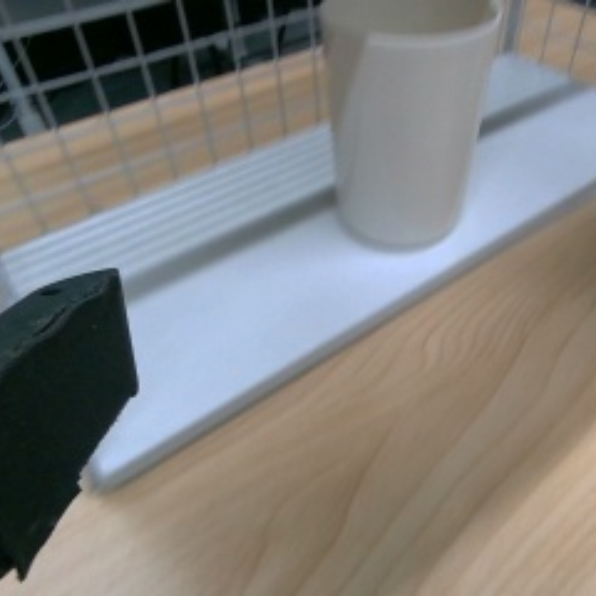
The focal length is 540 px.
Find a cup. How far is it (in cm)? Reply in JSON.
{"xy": [408, 48], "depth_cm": 19.5}
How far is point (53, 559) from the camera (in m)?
0.18
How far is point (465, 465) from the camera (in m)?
0.21
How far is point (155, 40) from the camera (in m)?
1.93
